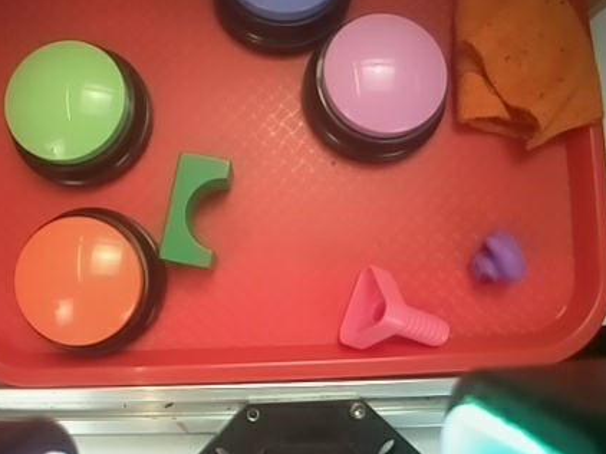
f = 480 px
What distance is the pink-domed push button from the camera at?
approximately 26.3 cm
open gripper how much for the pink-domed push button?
approximately 8.2 cm
